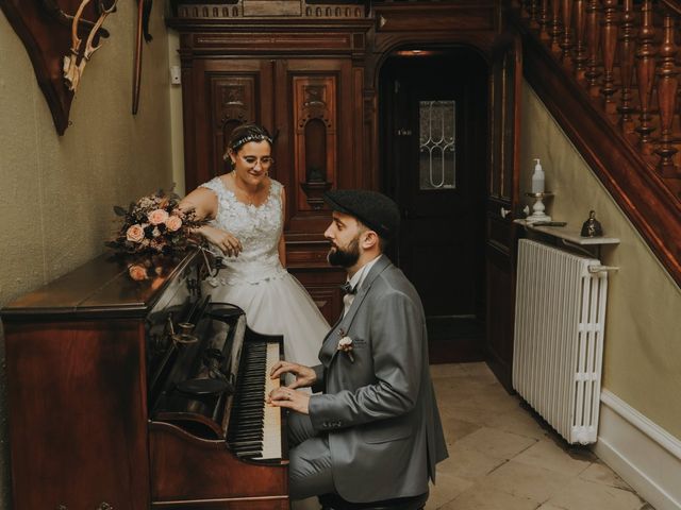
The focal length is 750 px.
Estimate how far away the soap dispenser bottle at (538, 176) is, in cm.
466.0
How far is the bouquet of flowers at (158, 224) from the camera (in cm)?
262.3
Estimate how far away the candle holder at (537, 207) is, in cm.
465.2
